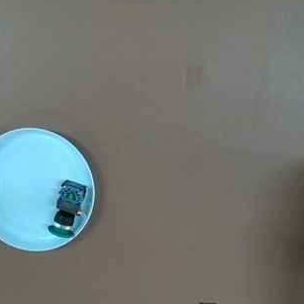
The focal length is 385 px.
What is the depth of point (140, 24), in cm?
52.3
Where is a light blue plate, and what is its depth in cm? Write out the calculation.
Pixel: (21, 173)
Edge pixels: (33, 128), (33, 250)
Apparent size = 250 - 128 = 122 px
Real size: about 18.5 cm
Distance = focal length * real size / apparent size = 385 * 18.5 / 122 = 58.4 cm
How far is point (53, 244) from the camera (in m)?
0.575
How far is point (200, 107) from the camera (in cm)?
53.4
